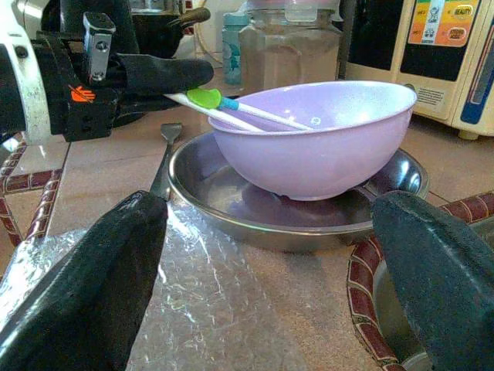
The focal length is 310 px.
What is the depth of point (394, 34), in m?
0.369
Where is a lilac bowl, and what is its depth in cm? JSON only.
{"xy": [296, 162], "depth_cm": 17.1}
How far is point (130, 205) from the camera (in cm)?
8.1
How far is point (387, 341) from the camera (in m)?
0.146
